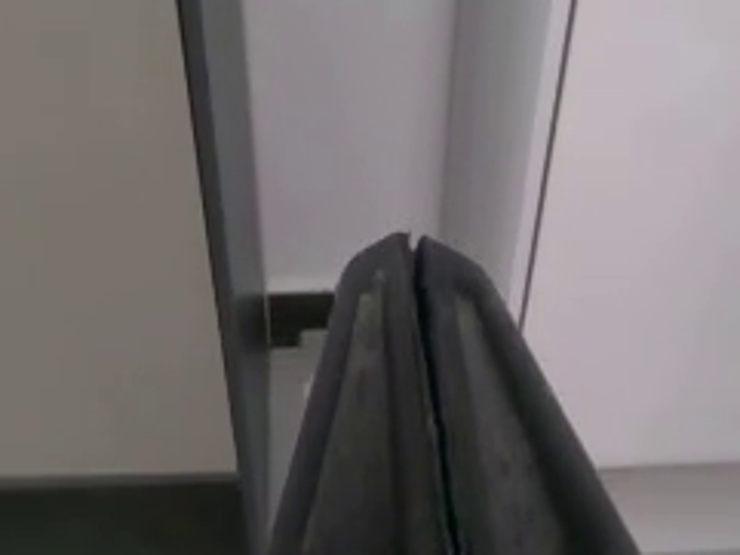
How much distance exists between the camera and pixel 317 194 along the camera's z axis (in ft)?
2.695

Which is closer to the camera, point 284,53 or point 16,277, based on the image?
point 16,277

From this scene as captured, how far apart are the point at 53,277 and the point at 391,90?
319 millimetres

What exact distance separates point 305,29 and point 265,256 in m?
0.216

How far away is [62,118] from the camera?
1.582 feet

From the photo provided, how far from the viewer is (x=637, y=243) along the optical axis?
554 millimetres

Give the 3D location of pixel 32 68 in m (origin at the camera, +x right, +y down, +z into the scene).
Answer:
(-0.156, -0.097, 0.464)

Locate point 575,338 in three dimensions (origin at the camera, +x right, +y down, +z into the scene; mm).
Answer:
(122, 37, 602)

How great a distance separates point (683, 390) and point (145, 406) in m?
0.338

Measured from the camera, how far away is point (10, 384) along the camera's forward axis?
59.9cm

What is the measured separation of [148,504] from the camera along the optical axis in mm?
753

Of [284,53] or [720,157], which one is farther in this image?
[284,53]

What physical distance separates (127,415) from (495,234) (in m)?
0.253

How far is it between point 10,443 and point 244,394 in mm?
155

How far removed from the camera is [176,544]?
0.738m

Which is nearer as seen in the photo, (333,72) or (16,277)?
(16,277)

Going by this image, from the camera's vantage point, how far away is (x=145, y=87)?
0.474 metres

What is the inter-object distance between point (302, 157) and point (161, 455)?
269 mm

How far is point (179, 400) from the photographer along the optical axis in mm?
617

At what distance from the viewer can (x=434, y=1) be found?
716mm

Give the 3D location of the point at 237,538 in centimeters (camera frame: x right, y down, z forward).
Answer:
(-9.8, 19.5, 74.2)
